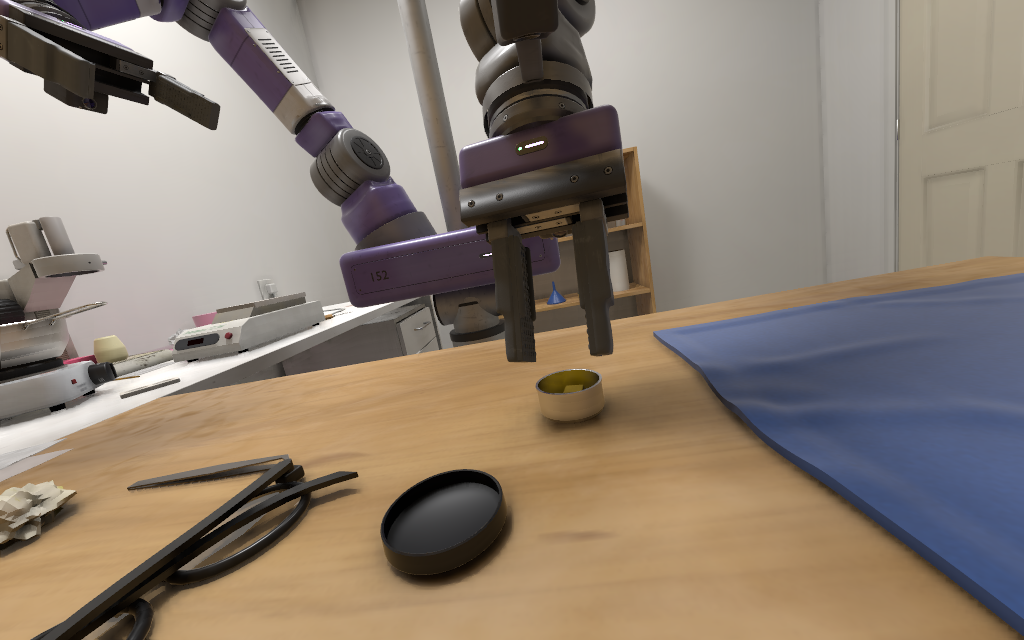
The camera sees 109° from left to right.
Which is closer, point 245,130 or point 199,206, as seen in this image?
point 199,206

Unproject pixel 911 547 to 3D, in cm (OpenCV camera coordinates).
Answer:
(11.1, 6.3, 10.2)

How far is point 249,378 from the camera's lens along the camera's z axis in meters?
1.32

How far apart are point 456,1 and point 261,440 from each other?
8.753ft

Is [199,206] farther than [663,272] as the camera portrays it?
No

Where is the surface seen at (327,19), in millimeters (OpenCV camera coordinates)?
(-1088, -1772, 2183)

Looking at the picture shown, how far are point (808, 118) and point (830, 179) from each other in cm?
37.4

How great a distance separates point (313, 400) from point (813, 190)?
2852 mm

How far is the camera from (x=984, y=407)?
148mm

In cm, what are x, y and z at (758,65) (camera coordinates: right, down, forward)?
(139.7, -144.2, 209.8)

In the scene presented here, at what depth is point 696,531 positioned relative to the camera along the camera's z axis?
12.3 centimetres

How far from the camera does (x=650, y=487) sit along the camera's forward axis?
5.80 inches

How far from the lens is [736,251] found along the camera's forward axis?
7.562 ft

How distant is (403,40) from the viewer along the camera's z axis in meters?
2.18

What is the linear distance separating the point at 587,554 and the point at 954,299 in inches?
13.87

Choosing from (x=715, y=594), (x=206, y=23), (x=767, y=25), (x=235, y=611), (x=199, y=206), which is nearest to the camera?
(x=715, y=594)

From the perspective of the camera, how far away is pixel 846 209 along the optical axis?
207.5cm

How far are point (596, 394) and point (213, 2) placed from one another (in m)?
0.83

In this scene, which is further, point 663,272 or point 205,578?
point 663,272

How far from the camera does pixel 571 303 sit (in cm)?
207.0

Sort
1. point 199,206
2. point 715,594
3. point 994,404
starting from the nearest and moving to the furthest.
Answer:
1. point 715,594
2. point 994,404
3. point 199,206

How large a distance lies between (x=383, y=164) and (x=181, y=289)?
0.95 metres

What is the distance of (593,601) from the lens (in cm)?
10.6
